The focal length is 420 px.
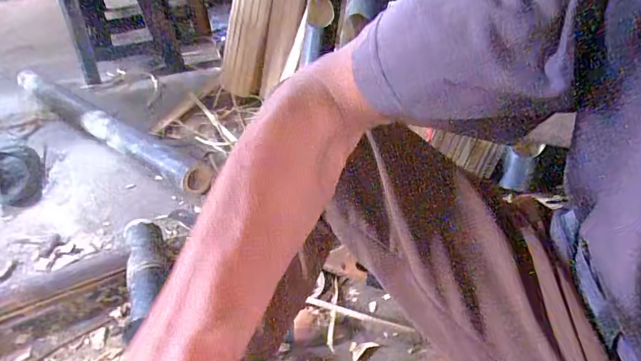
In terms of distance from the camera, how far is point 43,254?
2.851ft

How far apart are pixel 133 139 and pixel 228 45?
524mm

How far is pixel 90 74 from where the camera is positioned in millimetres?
1467

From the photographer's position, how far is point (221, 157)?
3.608 ft

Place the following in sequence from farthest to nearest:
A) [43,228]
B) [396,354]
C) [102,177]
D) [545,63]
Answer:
1. [102,177]
2. [43,228]
3. [396,354]
4. [545,63]

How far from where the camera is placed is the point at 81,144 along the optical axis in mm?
1148

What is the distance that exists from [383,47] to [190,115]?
1.076 metres

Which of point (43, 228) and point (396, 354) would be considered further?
point (43, 228)

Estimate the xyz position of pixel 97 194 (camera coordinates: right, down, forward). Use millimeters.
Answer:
(-532, 34, 1010)

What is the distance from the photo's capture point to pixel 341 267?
0.773m

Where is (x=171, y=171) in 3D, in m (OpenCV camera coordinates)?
(-0.352, -0.021, 0.995)

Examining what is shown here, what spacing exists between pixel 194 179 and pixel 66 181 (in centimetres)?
36.0

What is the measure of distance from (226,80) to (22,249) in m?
0.919

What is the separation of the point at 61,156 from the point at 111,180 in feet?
0.692

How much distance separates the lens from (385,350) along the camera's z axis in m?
0.669

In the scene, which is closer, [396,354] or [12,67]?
[396,354]

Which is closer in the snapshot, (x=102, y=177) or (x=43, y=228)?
(x=43, y=228)

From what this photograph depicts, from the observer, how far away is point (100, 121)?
113.0cm

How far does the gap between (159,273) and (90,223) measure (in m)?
0.322

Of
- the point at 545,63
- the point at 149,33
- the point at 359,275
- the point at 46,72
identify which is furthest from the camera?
the point at 149,33

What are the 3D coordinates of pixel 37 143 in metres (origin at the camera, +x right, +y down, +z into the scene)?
(-0.816, -0.106, 1.218)

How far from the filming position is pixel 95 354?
0.714 m

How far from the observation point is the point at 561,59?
0.653ft
